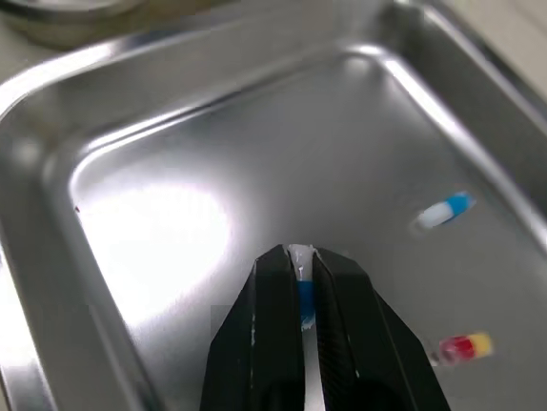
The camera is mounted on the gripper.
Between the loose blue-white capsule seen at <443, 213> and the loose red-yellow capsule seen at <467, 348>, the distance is 5.2 centimetres.
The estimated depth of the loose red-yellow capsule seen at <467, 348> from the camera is 12.7 centimetres.
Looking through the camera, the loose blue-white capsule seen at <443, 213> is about 14.8 centimetres away.
